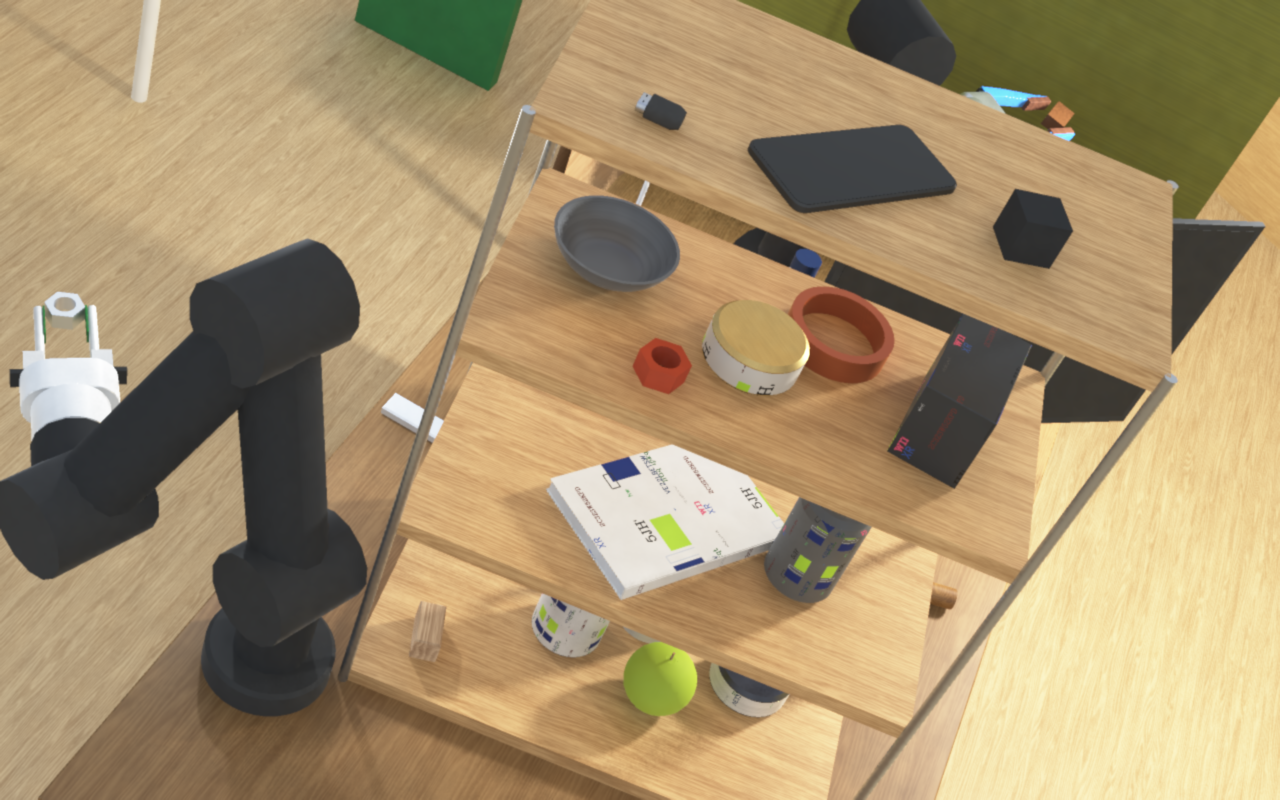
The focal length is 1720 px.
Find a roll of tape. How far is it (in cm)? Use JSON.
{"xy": [853, 315], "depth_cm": 151.5}
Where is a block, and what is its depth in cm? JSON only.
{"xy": [1032, 228], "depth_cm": 123.6}
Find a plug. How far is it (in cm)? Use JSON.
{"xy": [661, 111], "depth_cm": 122.9}
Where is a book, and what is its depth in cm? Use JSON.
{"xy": [664, 517], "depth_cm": 158.3}
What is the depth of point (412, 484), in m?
1.537
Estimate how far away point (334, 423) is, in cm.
272.8
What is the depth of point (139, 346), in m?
2.713
